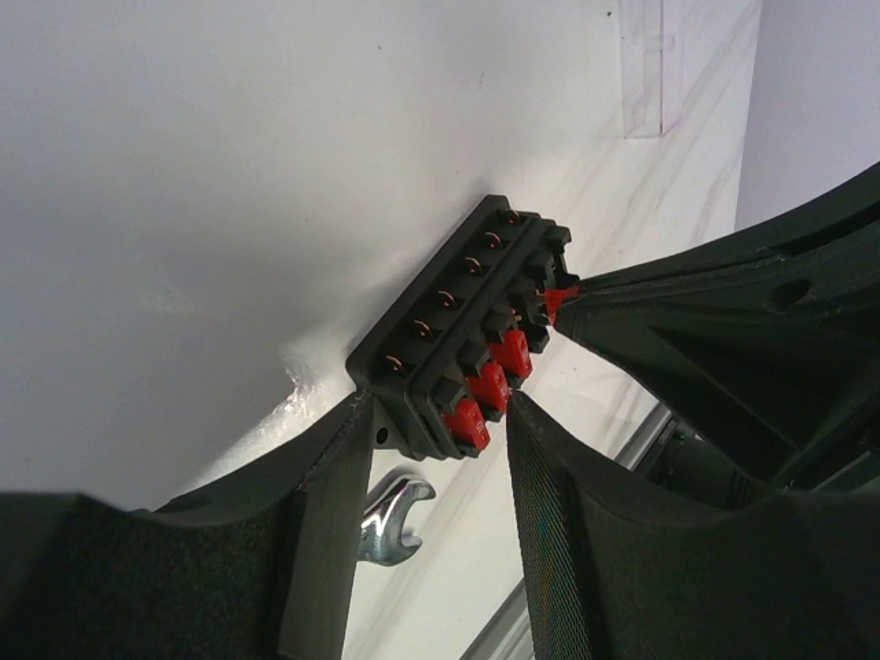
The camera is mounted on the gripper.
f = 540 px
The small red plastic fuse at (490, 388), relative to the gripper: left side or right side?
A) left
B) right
B)
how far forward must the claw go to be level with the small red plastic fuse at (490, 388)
1.5 cm.
